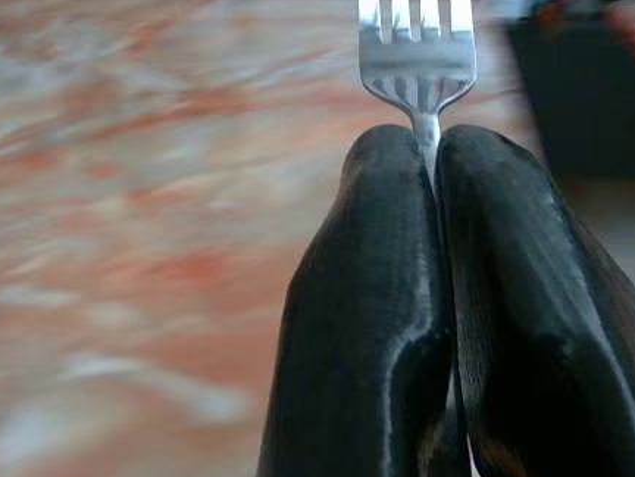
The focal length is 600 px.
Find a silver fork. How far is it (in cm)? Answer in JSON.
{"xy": [419, 75], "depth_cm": 11.6}
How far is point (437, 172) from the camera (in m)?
0.09
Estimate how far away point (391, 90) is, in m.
0.12
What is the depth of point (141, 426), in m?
0.20
